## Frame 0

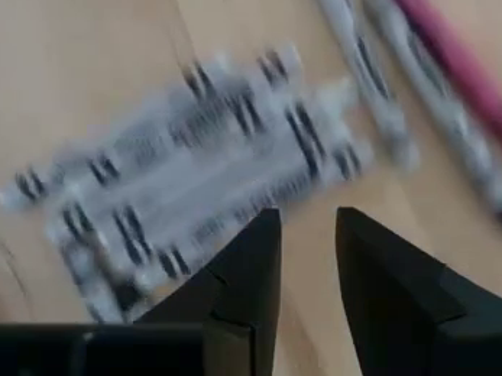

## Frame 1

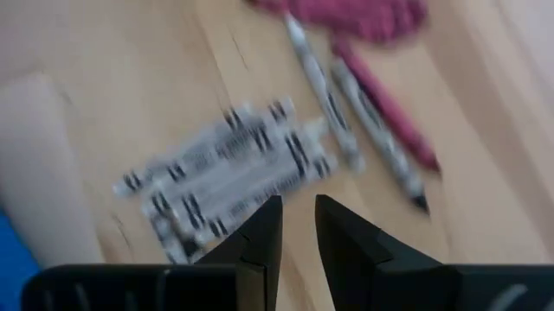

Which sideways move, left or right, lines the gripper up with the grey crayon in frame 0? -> Right.
